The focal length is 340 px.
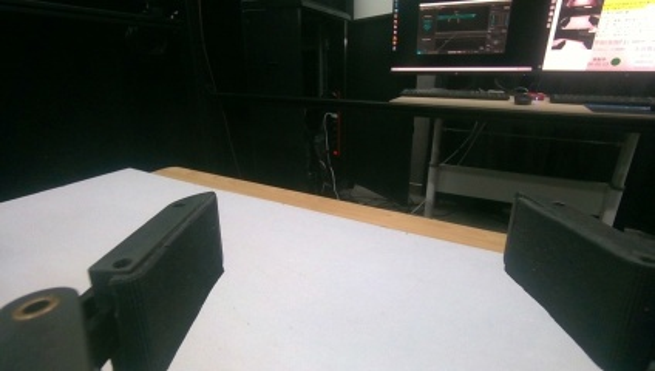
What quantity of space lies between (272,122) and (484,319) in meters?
1.673

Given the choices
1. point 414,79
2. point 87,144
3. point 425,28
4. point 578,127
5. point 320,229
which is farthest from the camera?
point 414,79

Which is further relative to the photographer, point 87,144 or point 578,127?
point 87,144

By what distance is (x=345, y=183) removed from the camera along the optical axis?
96.82 inches

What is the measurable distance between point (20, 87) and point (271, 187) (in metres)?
0.834

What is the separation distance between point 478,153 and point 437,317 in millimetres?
1969

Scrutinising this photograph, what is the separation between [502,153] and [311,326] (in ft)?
6.670

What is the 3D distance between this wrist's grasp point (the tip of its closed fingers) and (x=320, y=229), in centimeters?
35.5

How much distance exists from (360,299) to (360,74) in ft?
6.751

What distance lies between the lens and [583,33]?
1334 mm

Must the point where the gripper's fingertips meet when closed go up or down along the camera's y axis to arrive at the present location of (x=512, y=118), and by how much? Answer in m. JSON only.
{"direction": "up", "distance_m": 0.209}

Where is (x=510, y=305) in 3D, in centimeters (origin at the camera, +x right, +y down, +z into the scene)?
(17.4, 11.4, 31.7)

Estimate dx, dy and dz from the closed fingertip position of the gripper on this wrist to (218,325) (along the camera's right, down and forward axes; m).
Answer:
(-0.103, 0.115, 0.177)

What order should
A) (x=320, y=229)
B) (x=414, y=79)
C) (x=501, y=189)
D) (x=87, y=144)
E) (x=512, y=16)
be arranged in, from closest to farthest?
(x=320, y=229), (x=87, y=144), (x=512, y=16), (x=501, y=189), (x=414, y=79)

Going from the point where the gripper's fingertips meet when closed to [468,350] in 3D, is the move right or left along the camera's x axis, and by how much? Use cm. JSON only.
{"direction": "right", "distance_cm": 10.4}

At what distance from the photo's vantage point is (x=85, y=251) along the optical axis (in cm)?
40.3

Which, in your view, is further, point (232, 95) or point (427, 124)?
point (427, 124)

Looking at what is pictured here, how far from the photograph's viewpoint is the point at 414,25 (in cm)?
160.4

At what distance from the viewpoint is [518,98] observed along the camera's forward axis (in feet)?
4.110

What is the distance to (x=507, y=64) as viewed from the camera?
1494 mm

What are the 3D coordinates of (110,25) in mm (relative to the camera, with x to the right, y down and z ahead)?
(-709, -522, 1090)

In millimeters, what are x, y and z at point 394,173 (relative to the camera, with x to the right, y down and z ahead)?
(422, -70, 2098)

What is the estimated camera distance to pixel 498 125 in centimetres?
197.1

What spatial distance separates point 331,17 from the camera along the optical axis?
195.9cm

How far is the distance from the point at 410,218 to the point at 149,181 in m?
0.493

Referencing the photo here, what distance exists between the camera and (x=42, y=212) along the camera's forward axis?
1.665ft

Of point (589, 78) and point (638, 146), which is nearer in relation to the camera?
point (589, 78)
